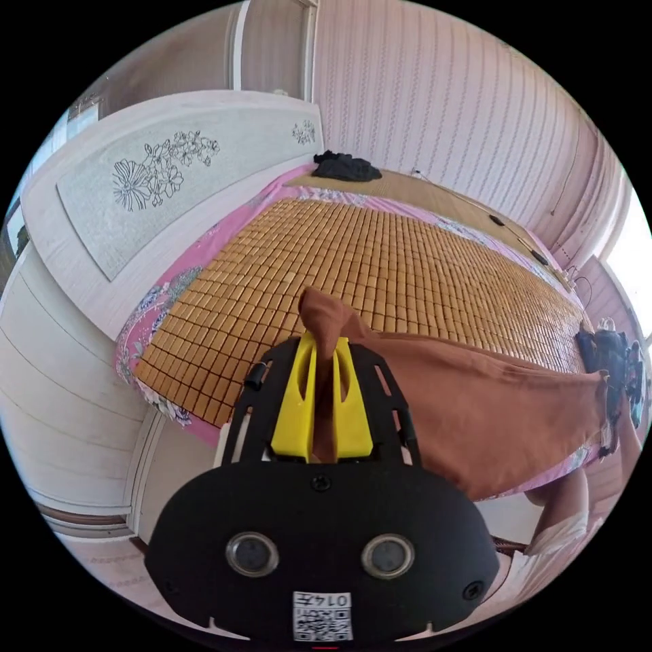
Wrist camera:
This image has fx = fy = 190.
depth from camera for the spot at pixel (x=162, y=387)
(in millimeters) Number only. 264
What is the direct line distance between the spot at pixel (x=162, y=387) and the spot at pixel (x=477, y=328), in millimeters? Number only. 679
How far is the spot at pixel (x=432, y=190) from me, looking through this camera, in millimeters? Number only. 1018
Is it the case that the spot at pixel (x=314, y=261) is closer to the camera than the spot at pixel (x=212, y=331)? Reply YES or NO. NO.
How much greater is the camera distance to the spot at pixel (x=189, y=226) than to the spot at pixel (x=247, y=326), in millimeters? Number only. 115
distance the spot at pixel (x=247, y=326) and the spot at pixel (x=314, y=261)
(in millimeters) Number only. 228
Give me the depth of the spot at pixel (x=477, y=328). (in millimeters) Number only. 371
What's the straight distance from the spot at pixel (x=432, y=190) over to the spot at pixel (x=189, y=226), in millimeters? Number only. 1484
